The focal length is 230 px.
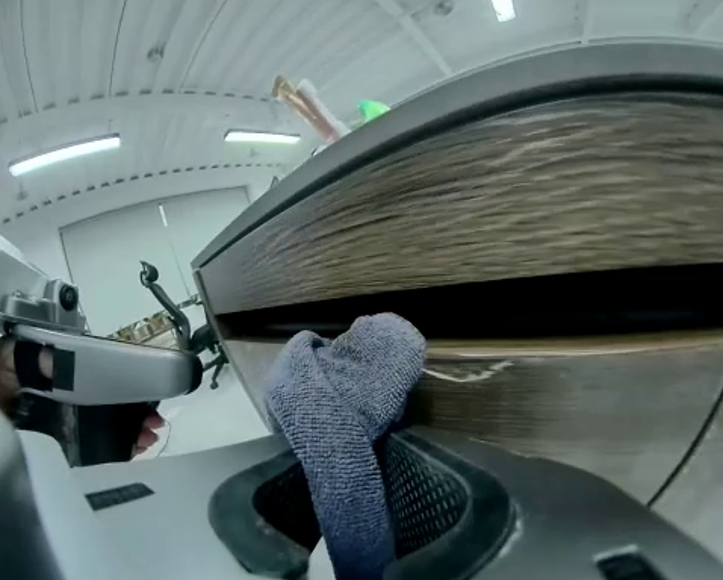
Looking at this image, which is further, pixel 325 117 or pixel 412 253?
pixel 325 117

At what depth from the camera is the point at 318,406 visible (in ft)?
0.225

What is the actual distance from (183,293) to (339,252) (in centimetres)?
435.5

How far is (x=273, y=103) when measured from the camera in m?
2.480

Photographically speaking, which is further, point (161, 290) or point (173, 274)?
point (173, 274)

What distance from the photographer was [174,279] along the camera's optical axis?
3186 mm

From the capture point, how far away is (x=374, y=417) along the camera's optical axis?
0.077 metres

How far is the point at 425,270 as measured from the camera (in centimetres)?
8.1

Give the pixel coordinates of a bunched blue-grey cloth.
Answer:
(341, 408)

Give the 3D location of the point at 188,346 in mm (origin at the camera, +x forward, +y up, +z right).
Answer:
(1560, -428, -1400)

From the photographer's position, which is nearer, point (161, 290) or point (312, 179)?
point (312, 179)

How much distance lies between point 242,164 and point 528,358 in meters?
5.082

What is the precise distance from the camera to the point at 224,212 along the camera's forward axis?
152.94 inches

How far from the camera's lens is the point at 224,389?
147.5 cm

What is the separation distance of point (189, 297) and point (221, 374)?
2.420 m

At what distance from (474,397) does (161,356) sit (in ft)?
0.531

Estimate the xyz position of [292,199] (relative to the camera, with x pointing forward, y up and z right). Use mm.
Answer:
(108, 45, -34)

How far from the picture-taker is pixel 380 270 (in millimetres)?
92
